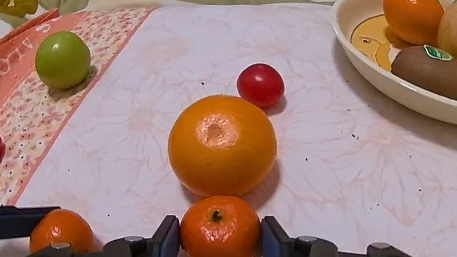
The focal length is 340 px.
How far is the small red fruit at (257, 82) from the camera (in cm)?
23.7
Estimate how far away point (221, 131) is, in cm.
16.8
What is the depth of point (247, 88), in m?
0.228
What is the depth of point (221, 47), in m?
0.301
